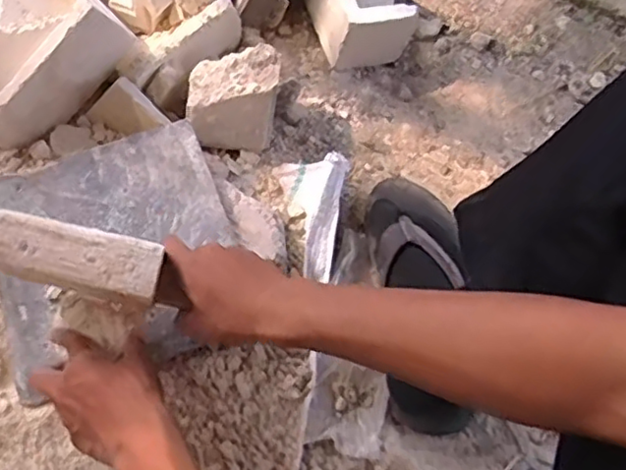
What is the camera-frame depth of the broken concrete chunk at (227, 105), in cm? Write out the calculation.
Opposite edges: (258, 43), (258, 153)
True size across the view ≈ 13.7 cm
Size in pixels = 153 - 43 = 110 px
Focal length ≈ 650 px
Depth = focal length · true size / size in pixels = 650 · 13.7 / 110 = 81.0 cm
